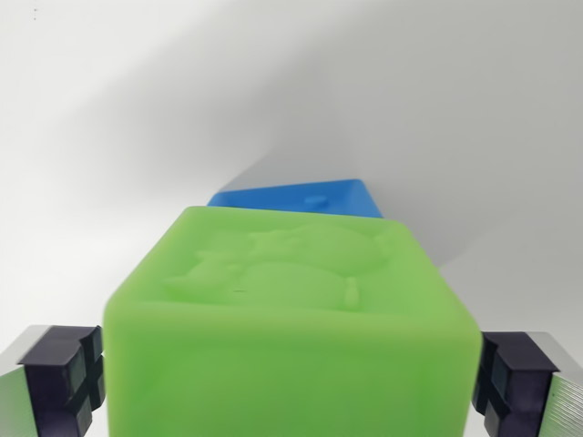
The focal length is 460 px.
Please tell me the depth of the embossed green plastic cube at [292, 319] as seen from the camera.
6.9 cm
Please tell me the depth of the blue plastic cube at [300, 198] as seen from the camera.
14.6 cm
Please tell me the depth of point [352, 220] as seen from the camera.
11.0 cm
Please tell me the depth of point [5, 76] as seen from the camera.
15.2 cm
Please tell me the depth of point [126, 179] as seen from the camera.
16.3 cm
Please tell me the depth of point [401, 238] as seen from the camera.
10.3 cm
